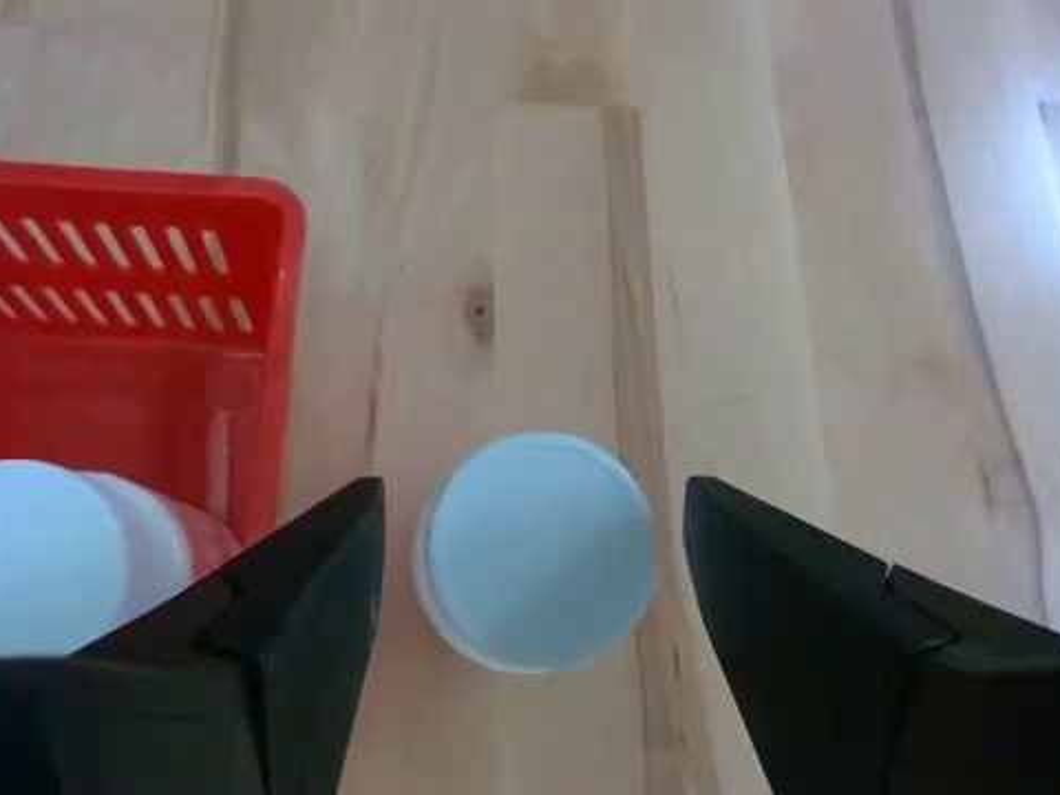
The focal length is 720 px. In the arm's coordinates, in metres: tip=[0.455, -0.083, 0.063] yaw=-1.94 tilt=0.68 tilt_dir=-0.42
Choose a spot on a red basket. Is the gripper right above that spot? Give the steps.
Red basket: at (38, 310)
Spot straight below the gripper: (553, 513)
Gap right in the image ≈ -0.116 m
Gap up in the image ≈ 0.055 m
Image right, in the arm's axes = (cos(yaw), sin(yaw)) = (cos(-1.94), sin(-1.94)) = (-0.361, -0.933)
Image up, in the arm's axes = (-sin(yaw), cos(yaw)) = (0.933, -0.361)
Move = gap right * image right + gap up * image up = -0.116 * (-0.361, -0.933) + 0.055 * (0.933, -0.361) = (0.093, 0.088) m
New position = tip + move = (0.455, -0.083) + (0.093, 0.088) = (0.548, 0.005) m
Length of the move = sqrt(0.093^2 + 0.088^2) = 0.128 m
Lined up (within 0.02 m)? 0.128 >= 0.02, so no
